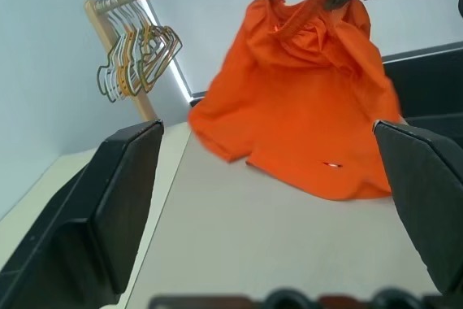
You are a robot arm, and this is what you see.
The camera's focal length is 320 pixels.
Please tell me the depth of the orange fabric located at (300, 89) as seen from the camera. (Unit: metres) about 0.523 metres
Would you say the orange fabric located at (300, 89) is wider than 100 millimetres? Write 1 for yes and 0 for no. 1
